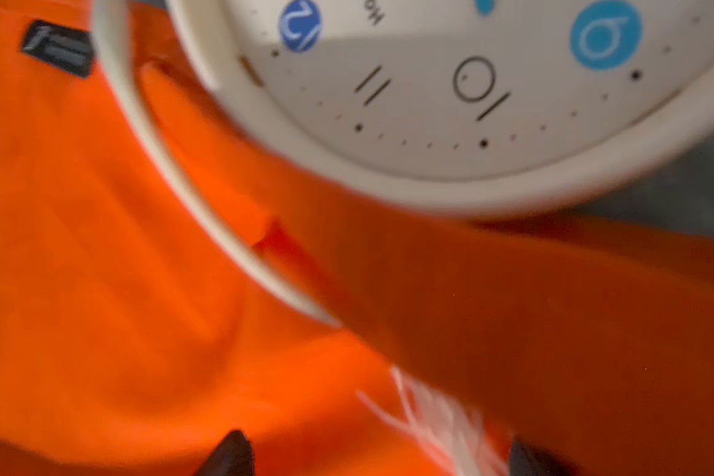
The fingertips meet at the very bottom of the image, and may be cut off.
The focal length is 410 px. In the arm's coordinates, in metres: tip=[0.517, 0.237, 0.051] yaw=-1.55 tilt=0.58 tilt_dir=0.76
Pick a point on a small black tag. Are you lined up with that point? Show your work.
Small black tag: at (58, 48)
Where the gripper would land: (402, 405)
Gap right in the image ≈ -0.128 m
Gap up in the image ≈ 0.106 m
Image right, in the arm's axes = (cos(yaw), sin(yaw)) = (cos(-1.55), sin(-1.55)) = (0.021, -1.000)
Image up, in the arm's axes = (-sin(yaw), cos(yaw)) = (1.000, 0.021)
Move = gap right × image right + gap up × image up = -0.128 × (0.021, -1.000) + 0.106 × (1.000, 0.021) = (0.103, 0.130) m
Target = tip + move = (0.517, 0.237) + (0.103, 0.130) = (0.620, 0.367) m
Distance to move = √(0.103² + 0.130²) = 0.166 m
Lined up (within 0.02 m)? 0.166 ≥ 0.02, so no
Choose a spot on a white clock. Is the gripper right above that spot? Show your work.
White clock: at (524, 19)
Where the gripper would land: (402, 405)
Gap right in the image ≈ 0.033 m
Gap up in the image ≈ 0.084 m
Image right, in the arm's axes = (cos(yaw), sin(yaw)) = (cos(-1.55), sin(-1.55)) = (0.021, -1.000)
Image up, in the arm's axes = (-sin(yaw), cos(yaw)) = (1.000, 0.021)
Move = gap right × image right + gap up × image up = 0.033 × (0.021, -1.000) + 0.084 × (1.000, 0.021) = (0.085, -0.031) m
Target = tip + move = (0.517, 0.237) + (0.085, -0.031) = (0.602, 0.206) m
Distance to move = √(0.085² + (-0.031)²) = 0.090 m
Lined up (within 0.02 m)? 0.090 ≥ 0.02, so no
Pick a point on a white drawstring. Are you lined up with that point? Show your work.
White drawstring: at (155, 141)
Where the gripper would land: (402, 405)
Gap right in the image ≈ -0.068 m
Gap up in the image ≈ 0.069 m
Image right, in the arm's axes = (cos(yaw), sin(yaw)) = (cos(-1.55), sin(-1.55)) = (0.021, -1.000)
Image up, in the arm's axes = (-sin(yaw), cos(yaw)) = (1.000, 0.021)
Move = gap right × image right + gap up × image up = -0.068 × (0.021, -1.000) + 0.069 × (1.000, 0.021) = (0.068, 0.069) m
Target = tip + move = (0.517, 0.237) + (0.068, 0.069) = (0.585, 0.306) m
Distance to move = √(0.068² + 0.069²) = 0.097 m
Lined up (within 0.02 m)? 0.097 ≥ 0.02, so no
